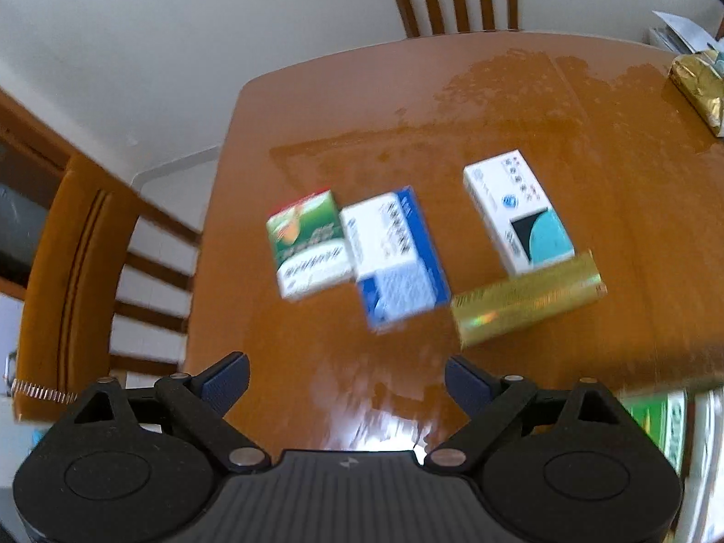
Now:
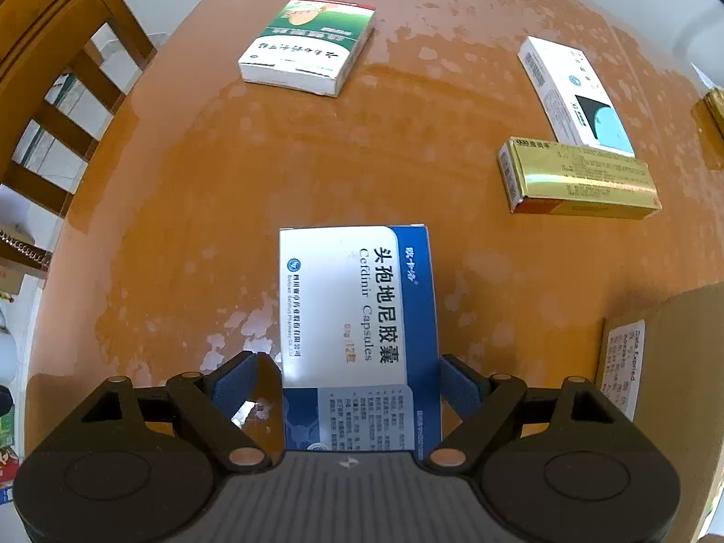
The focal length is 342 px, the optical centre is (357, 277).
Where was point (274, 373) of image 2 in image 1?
hidden
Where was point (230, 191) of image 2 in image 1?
[287, 376]
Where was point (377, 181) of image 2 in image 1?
[373, 353]
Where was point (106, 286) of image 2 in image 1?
hidden
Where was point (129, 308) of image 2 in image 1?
hidden
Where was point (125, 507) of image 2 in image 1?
on the gripper
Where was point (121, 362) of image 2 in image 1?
hidden
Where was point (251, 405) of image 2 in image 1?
hidden
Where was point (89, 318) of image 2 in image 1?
hidden
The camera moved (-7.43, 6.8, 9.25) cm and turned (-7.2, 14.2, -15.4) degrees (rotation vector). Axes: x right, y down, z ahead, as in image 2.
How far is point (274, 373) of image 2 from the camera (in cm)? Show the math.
In image 1: hidden, so can't triangulate
Estimated depth: about 14.8 cm
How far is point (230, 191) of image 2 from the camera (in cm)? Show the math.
In image 1: (287, 376)
Lens distortion: too large to triangulate
Estimated depth: about 16.5 cm
